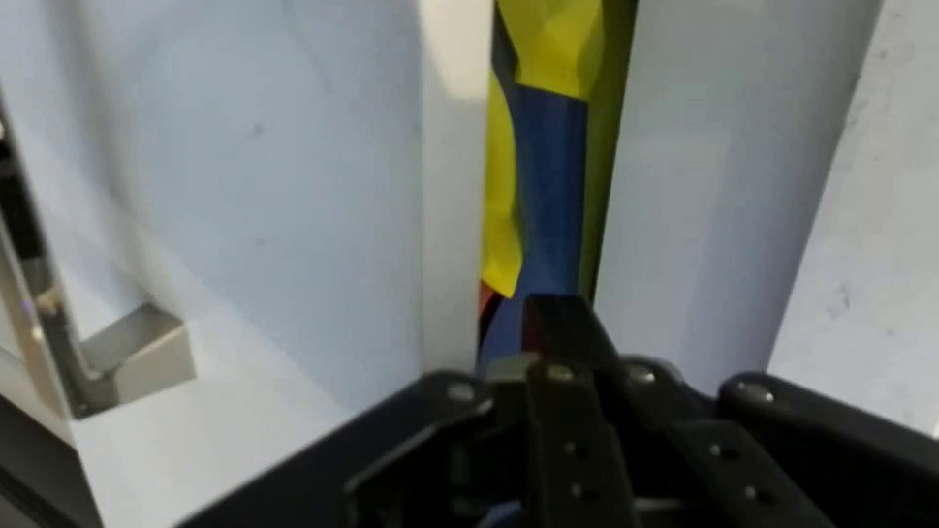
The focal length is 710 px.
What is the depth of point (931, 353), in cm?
16.8
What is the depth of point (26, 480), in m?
0.582
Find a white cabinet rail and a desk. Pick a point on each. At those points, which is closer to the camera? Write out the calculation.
White cabinet rail: at (711, 155), depth ≈ 19.1 cm
Desk: at (886, 155), depth ≈ 16.0 cm
Depths: 16.0 < 19.1
Closer: desk
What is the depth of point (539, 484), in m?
0.091
